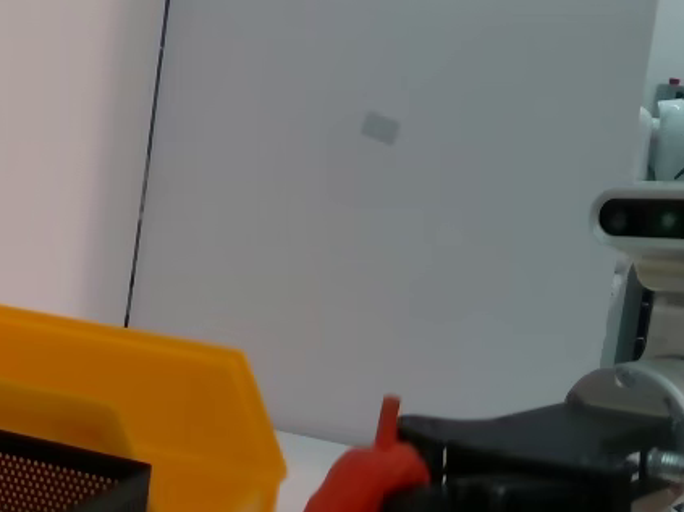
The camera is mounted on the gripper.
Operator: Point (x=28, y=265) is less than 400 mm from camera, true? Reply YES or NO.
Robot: NO
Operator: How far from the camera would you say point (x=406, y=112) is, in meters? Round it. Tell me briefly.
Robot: Point (x=406, y=112) sits 0.81 m from the camera.
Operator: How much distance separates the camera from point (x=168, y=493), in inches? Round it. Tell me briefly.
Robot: Along the camera's viewing axis, point (x=168, y=493) is 22 in out.
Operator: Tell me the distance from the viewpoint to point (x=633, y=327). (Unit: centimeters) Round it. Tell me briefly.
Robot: From the viewpoint of this photo, point (x=633, y=327) is 256 cm away.
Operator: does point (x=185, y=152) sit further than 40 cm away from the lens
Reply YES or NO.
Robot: YES
